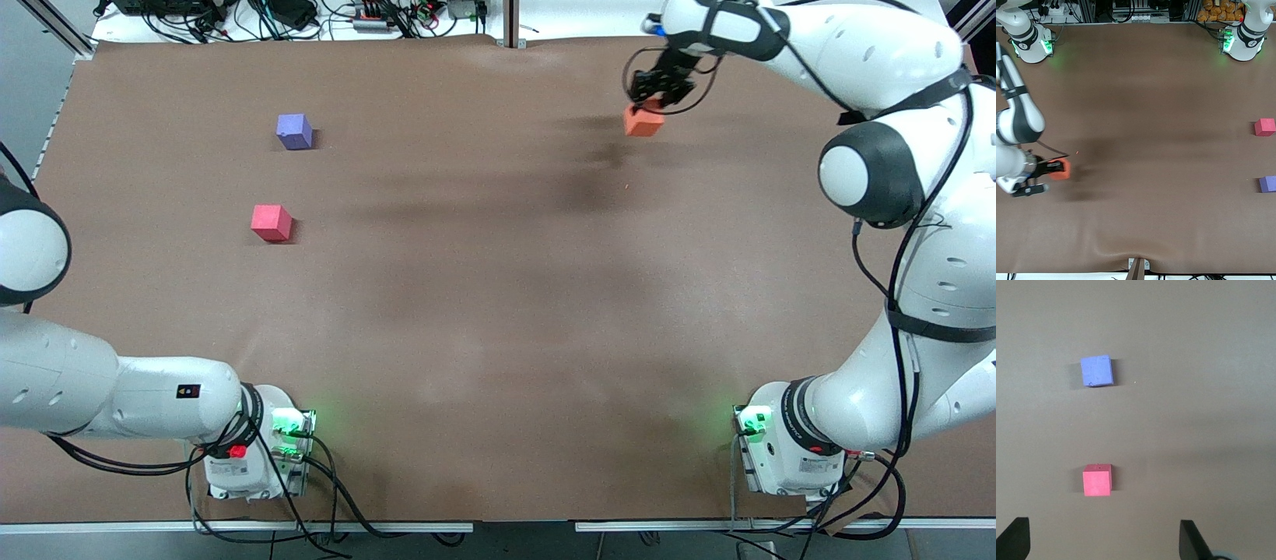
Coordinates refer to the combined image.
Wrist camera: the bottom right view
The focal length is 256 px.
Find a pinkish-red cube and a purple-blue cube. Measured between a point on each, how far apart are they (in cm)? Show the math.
Pinkish-red cube: pixel (1097, 479), depth ≈ 58.1 cm
Purple-blue cube: pixel (1097, 371), depth ≈ 54.0 cm
Difference in the image plane ≈ 23.5 cm
Depth difference = 58.1 - 54.0 = 4.1 cm
Total distance = √(difference in the image plane² + depth difference²) = √(23.5² + 4.1²) = 23.9 cm
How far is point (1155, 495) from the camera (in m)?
0.645
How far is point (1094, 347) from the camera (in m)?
0.589
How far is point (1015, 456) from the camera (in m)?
0.639
